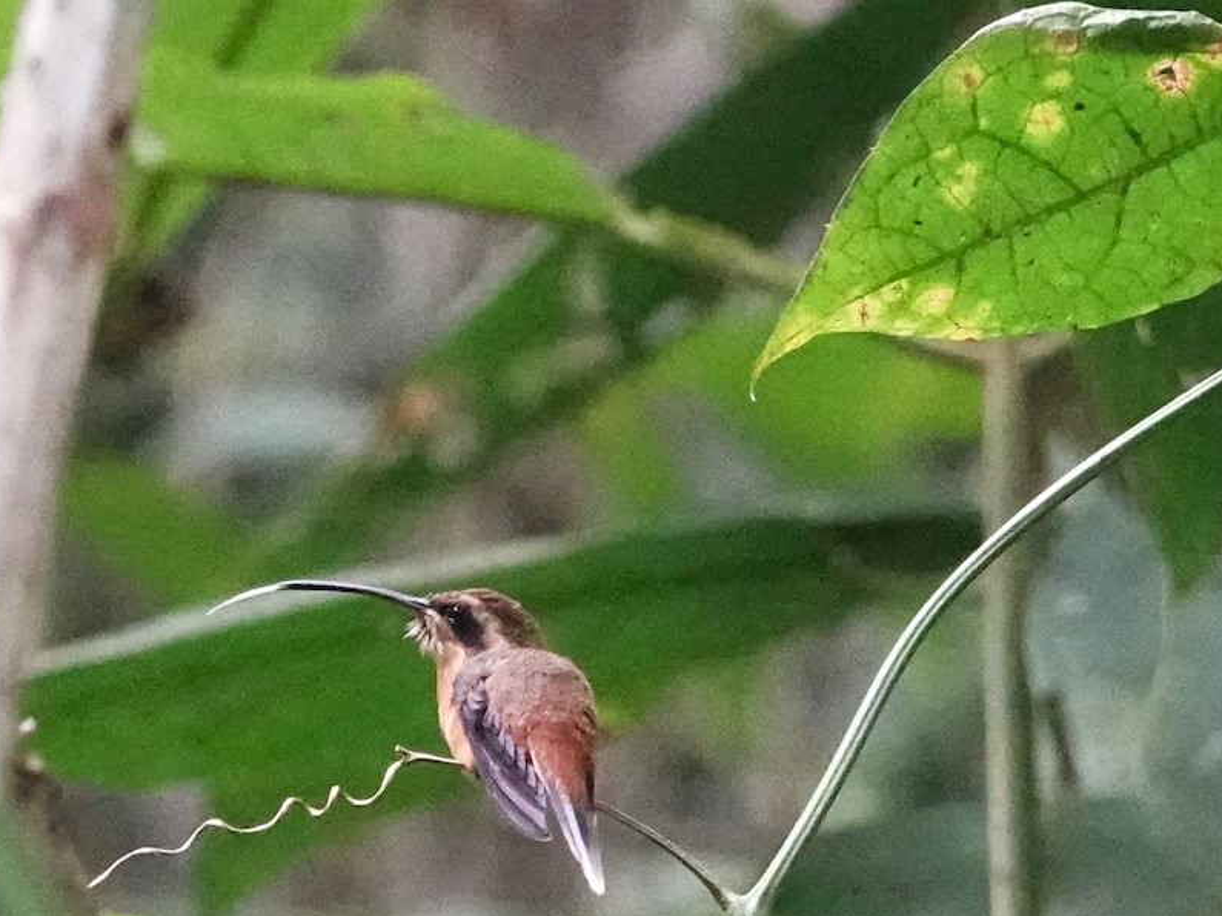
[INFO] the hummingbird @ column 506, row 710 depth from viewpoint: 12.5 inches
